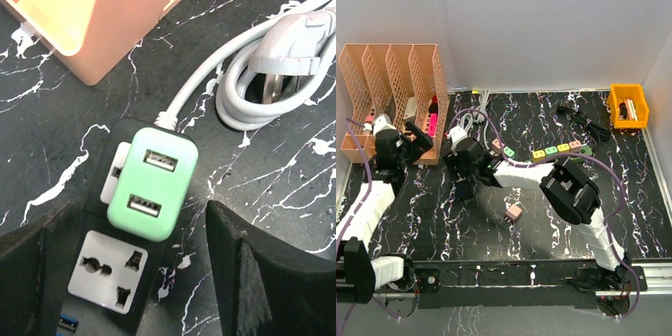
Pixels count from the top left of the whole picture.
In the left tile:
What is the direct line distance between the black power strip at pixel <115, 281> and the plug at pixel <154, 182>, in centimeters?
7.0 centimeters

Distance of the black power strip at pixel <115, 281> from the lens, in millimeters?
153 millimeters

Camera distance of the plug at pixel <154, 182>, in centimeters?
11.2 centimeters

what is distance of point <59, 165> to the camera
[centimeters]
19.2 centimeters

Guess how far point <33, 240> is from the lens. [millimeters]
94 millimeters

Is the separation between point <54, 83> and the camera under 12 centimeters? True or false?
false

